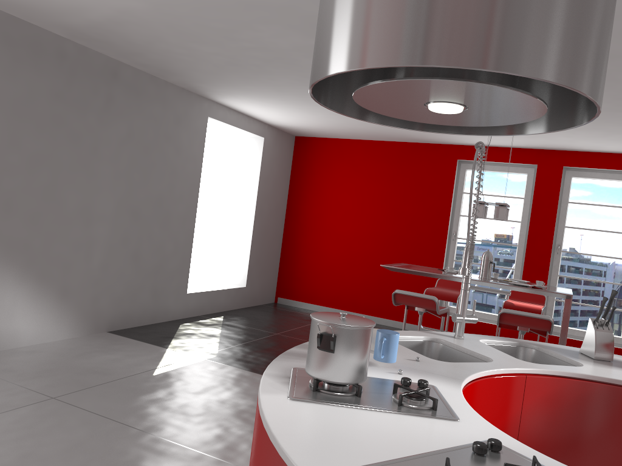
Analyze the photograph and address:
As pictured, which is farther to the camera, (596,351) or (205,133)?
(205,133)

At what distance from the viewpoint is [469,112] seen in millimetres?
1288

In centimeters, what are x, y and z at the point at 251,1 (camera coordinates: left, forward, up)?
(36, 321, 138)

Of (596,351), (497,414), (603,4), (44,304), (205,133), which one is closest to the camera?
(603,4)

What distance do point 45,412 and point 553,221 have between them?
19.4ft

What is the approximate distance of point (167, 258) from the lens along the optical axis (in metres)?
5.99

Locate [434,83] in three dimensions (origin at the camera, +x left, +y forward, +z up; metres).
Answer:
(-0.25, 1.08, 0.30)

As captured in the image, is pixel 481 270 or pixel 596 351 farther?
pixel 481 270

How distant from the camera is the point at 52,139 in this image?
14.8 feet

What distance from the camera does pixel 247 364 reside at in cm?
478

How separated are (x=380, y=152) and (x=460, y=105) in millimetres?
6583

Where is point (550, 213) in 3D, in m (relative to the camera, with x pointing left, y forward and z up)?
(-3.00, 6.74, 0.24)

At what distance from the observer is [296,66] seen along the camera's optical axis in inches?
176

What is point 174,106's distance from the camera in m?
5.77

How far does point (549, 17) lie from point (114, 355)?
4417 mm

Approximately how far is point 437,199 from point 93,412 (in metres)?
5.29

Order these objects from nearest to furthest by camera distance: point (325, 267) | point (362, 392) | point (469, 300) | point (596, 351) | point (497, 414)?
point (362, 392)
point (497, 414)
point (596, 351)
point (469, 300)
point (325, 267)

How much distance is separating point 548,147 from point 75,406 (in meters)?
5.90

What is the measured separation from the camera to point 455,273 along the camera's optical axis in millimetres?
5336

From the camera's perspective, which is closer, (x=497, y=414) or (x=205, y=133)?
(x=497, y=414)

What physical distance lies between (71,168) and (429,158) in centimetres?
463

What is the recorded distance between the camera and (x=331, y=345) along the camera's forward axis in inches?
57.0

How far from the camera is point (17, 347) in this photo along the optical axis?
444cm
